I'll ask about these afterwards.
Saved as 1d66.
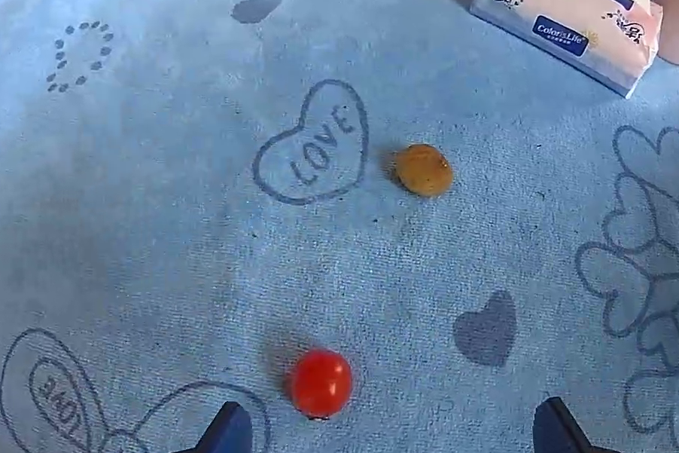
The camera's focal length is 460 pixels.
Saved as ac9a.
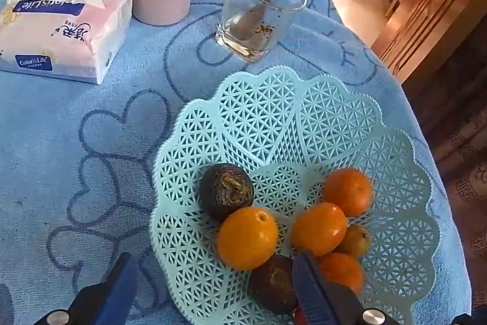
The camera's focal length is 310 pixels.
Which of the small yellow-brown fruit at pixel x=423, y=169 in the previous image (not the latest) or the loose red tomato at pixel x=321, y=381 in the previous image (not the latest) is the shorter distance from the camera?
loose red tomato

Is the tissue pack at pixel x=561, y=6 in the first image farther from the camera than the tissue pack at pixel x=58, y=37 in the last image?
Yep

